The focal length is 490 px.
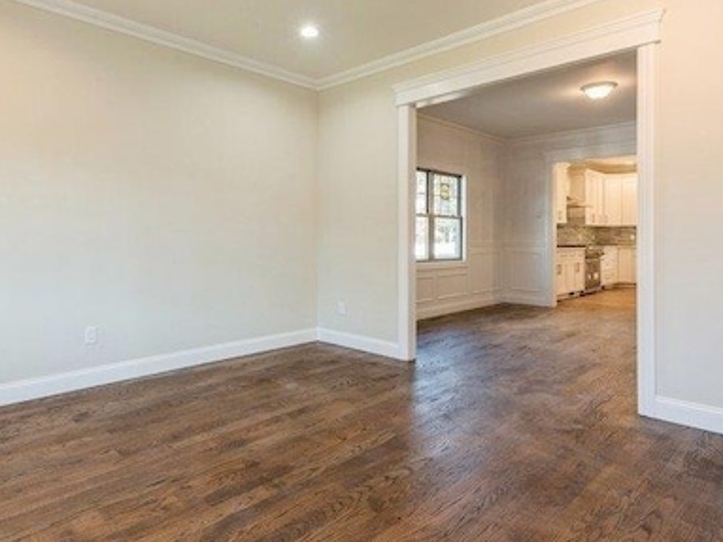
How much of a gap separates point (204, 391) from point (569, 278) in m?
7.15

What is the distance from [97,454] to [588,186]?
397 inches

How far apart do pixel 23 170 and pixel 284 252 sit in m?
2.34

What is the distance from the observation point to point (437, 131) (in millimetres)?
6768

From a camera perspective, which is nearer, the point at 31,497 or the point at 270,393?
the point at 31,497

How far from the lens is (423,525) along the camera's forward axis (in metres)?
2.03

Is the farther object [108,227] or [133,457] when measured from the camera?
[108,227]

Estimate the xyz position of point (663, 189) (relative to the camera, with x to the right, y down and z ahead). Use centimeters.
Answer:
(182, -51, 304)

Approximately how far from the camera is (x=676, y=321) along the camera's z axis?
3.09 metres

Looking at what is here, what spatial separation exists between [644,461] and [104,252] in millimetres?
3675

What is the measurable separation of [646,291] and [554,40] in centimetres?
180

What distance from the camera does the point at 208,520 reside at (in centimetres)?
203

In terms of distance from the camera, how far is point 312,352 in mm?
4768

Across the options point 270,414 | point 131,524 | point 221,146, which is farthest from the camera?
point 221,146

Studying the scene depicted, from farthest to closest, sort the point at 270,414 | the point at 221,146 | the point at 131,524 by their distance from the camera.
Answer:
1. the point at 221,146
2. the point at 270,414
3. the point at 131,524

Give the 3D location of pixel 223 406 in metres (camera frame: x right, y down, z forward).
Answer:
(-0.93, 0.89, 3.29)

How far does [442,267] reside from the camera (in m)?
7.05

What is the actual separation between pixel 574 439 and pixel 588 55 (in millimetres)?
2424

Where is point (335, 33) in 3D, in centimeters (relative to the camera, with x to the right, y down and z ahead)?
(-23, -194, 380)

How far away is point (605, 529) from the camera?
6.69 ft

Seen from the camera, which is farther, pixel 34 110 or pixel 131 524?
pixel 34 110

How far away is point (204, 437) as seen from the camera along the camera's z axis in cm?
282

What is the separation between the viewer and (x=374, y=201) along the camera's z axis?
4.66m
